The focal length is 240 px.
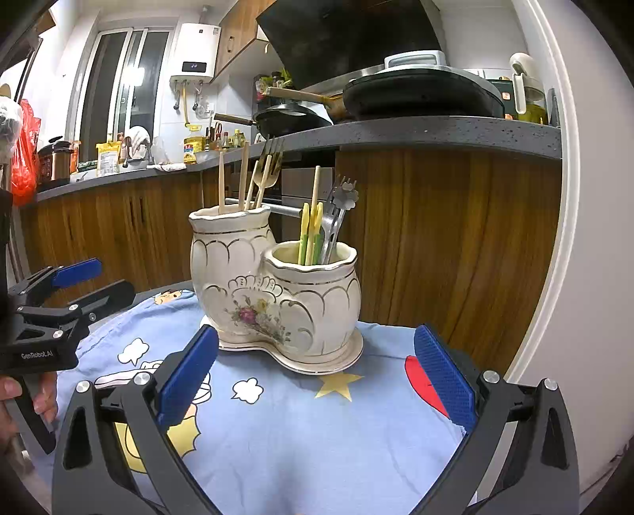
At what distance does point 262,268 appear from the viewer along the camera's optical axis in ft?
0.677

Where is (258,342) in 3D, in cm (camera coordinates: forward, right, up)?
(23.5, -5.7, -8.4)

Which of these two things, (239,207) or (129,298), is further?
(239,207)

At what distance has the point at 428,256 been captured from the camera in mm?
367

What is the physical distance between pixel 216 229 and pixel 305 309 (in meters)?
0.098

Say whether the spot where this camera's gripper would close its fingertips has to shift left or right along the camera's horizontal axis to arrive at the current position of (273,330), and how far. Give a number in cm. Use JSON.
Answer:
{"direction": "left", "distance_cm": 3.7}

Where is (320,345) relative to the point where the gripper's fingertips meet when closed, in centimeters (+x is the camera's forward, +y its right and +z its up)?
(6.5, 0.4, -3.5)

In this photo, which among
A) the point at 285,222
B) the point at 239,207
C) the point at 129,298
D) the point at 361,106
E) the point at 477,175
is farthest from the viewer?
the point at 285,222

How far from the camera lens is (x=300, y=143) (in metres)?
0.508

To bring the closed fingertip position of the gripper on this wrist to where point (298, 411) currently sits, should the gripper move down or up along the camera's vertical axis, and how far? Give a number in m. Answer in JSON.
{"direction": "down", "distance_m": 0.091}

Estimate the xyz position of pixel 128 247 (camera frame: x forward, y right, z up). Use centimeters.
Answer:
(103.7, -100.5, 6.7)

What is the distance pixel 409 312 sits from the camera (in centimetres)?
41.7

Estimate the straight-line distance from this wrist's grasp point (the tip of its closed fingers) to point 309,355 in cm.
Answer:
8.5

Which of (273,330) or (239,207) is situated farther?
(239,207)

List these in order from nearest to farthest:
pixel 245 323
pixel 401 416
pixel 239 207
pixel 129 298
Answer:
pixel 129 298, pixel 401 416, pixel 245 323, pixel 239 207

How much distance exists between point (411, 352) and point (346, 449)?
0.136 metres

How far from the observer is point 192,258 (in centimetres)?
20.7

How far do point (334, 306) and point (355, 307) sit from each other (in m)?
0.025

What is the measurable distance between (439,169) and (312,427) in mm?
367

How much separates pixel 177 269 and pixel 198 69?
1461mm

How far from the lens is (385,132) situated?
347 millimetres

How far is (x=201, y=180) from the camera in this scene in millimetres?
1230

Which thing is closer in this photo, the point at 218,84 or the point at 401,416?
the point at 401,416

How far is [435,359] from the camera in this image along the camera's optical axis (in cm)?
8.5

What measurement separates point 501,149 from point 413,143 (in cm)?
14.0

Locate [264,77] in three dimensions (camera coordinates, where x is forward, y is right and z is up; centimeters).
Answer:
(126.9, -32.9, 121.2)

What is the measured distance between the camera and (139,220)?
1.048m
